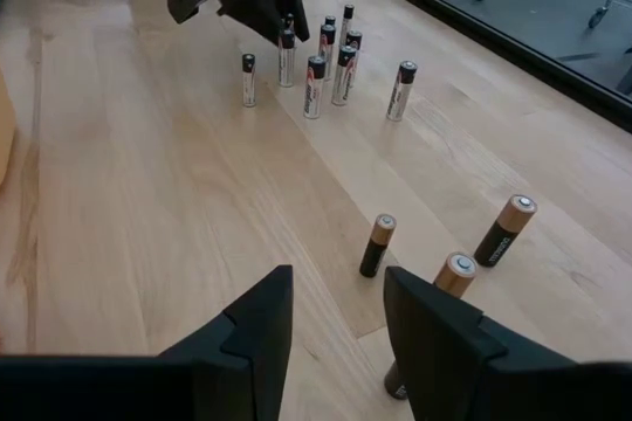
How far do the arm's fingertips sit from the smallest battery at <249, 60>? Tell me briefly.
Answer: The gap is 23.4 cm.
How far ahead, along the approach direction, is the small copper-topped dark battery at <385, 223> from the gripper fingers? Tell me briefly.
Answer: That'd be 7.2 cm.
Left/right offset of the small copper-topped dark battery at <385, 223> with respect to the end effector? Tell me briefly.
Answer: It comes to 2.7 cm right.
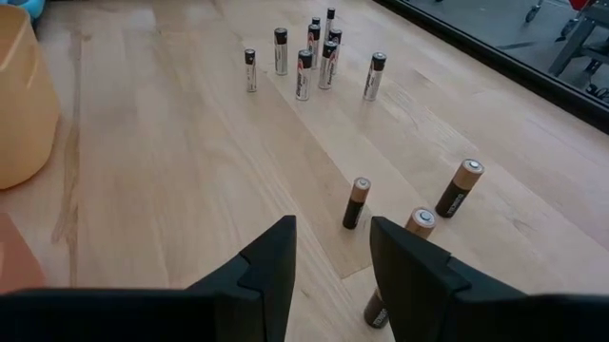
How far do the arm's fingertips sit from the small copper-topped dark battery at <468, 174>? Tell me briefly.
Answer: The gap is 12.5 cm.
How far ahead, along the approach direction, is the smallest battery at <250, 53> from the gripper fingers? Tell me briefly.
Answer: That'd be 21.6 cm.
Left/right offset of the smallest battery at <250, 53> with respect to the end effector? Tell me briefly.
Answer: It comes to 6.4 cm left.
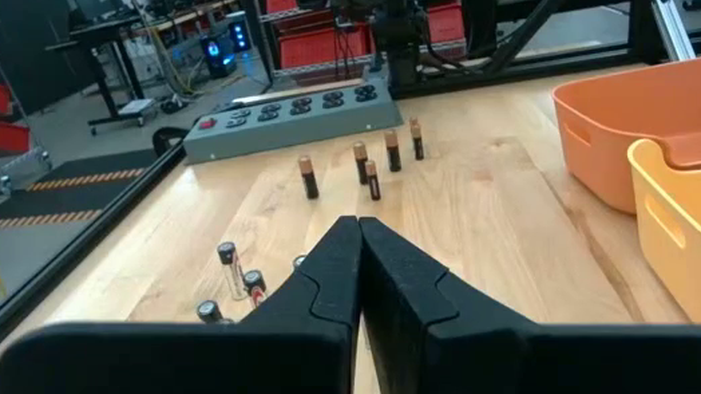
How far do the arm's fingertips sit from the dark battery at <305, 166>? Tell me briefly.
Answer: The gap is 37.8 cm.
